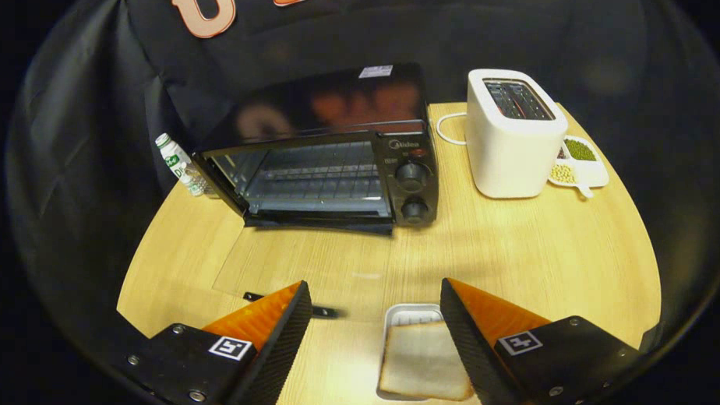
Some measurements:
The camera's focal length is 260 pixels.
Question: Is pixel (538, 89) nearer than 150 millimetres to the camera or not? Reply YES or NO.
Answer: NO

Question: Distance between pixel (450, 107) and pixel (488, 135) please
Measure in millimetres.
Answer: 356

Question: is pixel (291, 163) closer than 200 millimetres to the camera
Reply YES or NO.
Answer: NO

